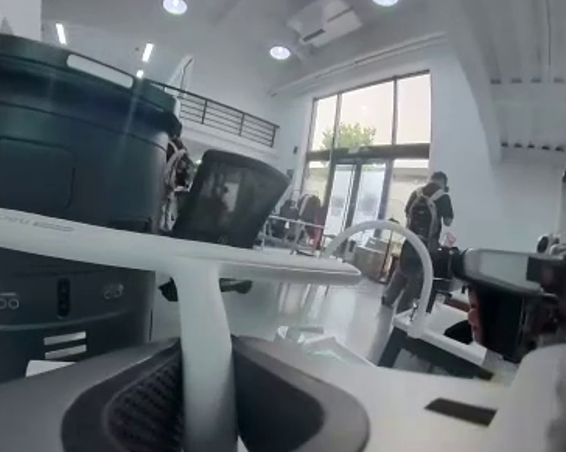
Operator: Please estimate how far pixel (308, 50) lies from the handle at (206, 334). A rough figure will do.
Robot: 7.0 meters
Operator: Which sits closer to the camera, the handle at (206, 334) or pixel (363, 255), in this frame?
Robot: Should be the handle at (206, 334).
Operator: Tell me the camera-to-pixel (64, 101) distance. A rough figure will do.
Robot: Its depth is about 0.3 meters.
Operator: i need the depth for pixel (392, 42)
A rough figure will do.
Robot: About 4.2 meters.
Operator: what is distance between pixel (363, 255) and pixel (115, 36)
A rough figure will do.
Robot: It's about 7.2 meters.
